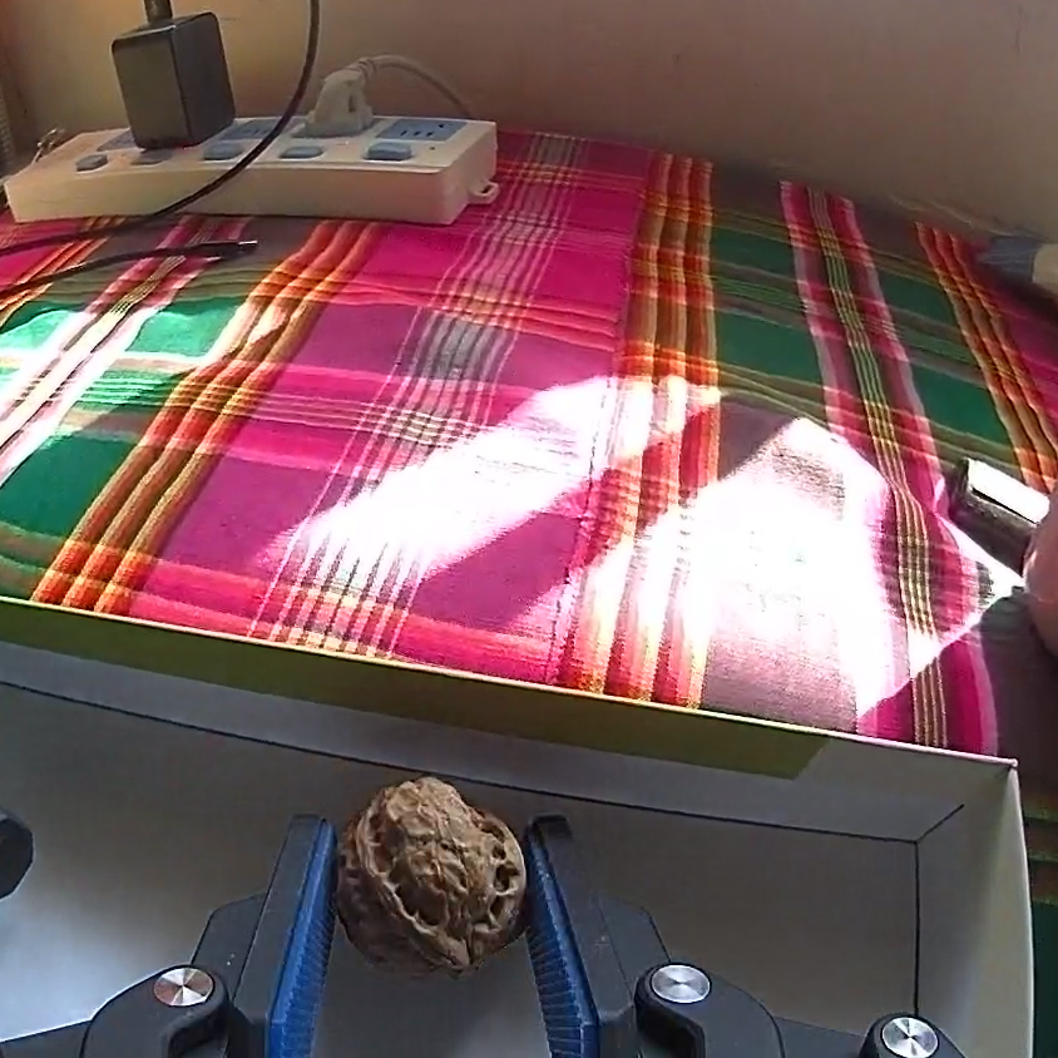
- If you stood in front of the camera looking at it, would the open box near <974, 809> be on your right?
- no
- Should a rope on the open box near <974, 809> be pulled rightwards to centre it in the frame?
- no
